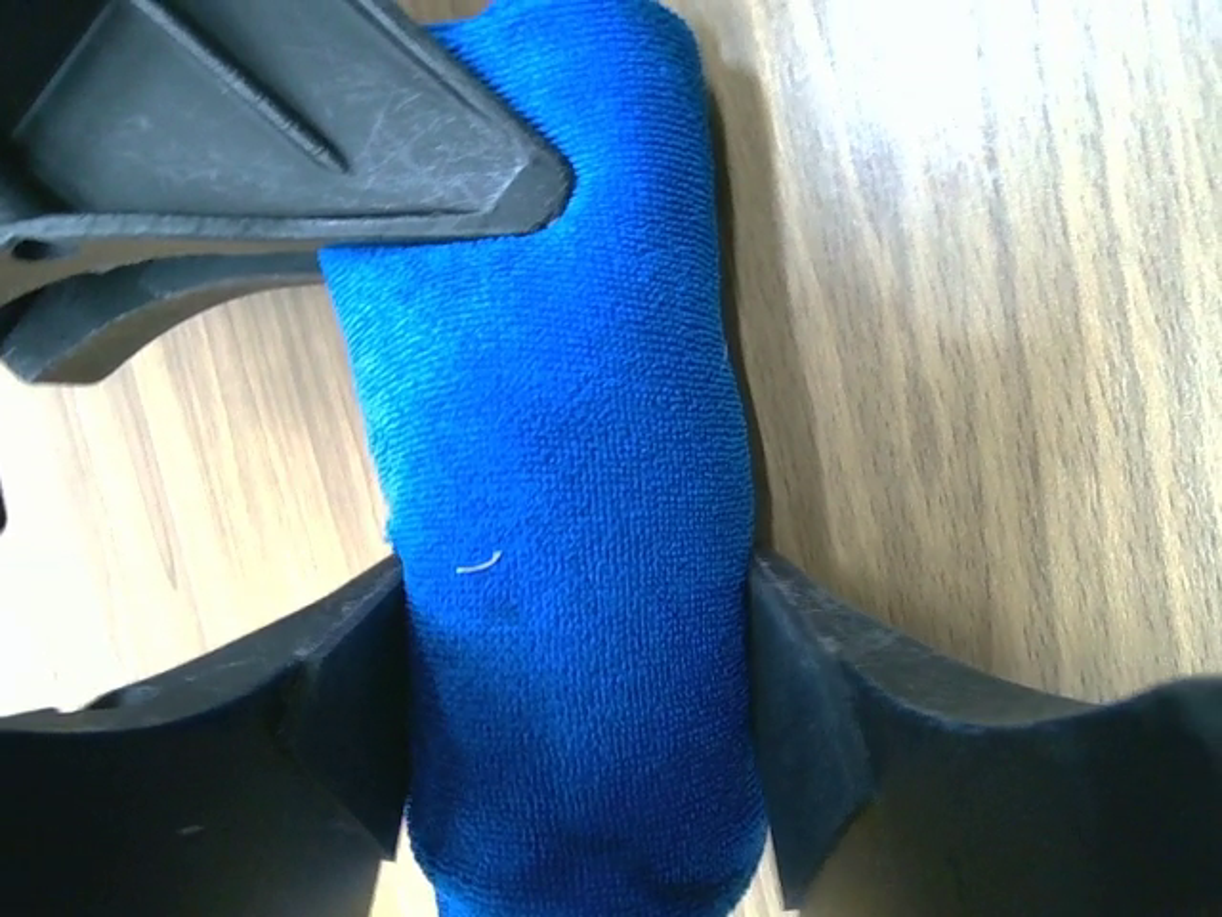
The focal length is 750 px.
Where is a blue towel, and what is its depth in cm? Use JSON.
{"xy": [548, 392], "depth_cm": 11.5}
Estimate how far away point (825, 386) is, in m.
0.14
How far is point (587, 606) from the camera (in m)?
0.11
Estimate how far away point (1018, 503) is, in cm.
12.1
